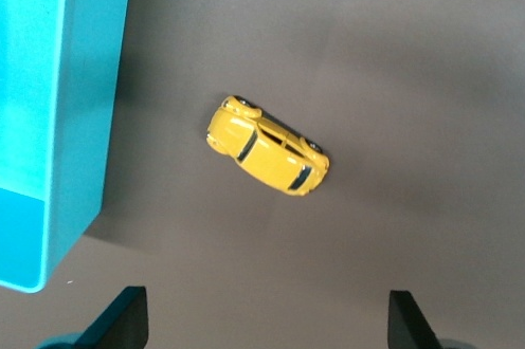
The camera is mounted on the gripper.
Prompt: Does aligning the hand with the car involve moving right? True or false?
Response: False

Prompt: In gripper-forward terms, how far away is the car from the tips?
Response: Around 0.167m to go.

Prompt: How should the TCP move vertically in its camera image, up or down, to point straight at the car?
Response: Go up.

